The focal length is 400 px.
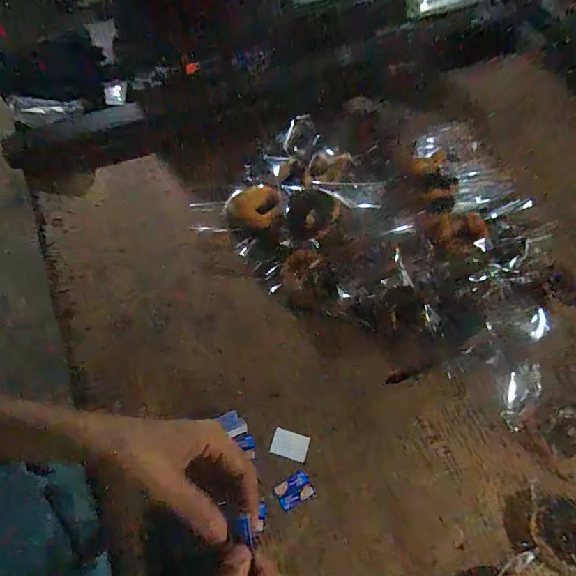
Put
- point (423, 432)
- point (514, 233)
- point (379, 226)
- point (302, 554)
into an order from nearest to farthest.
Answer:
1. point (302, 554)
2. point (423, 432)
3. point (379, 226)
4. point (514, 233)

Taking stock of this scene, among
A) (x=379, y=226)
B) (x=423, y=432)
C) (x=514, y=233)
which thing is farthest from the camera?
(x=514, y=233)

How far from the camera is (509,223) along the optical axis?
28.87 inches

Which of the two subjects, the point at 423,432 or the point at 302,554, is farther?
the point at 423,432

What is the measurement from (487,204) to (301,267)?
1.118 ft

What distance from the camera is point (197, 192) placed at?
28.17 inches

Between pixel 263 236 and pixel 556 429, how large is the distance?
0.534m

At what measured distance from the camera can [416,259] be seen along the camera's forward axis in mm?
666

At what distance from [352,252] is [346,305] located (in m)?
0.086

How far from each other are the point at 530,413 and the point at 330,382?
294 mm

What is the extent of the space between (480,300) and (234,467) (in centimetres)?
51.5

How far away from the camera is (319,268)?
2.188 ft

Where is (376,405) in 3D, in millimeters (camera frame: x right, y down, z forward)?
(134, 183, 610)

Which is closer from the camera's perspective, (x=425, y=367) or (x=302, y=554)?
(x=302, y=554)

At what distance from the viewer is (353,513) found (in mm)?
529

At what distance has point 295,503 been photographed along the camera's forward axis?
524mm

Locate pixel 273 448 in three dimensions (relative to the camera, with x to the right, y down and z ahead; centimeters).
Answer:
(-2.2, 23.3, 55.9)

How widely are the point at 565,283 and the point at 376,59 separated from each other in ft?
1.554

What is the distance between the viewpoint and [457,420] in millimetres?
600

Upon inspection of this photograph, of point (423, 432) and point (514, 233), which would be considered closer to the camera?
point (423, 432)

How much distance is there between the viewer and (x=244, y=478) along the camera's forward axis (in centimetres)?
30.9

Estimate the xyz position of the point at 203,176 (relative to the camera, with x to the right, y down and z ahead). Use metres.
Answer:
(-0.145, -0.186, 0.696)

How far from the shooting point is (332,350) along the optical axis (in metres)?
0.645
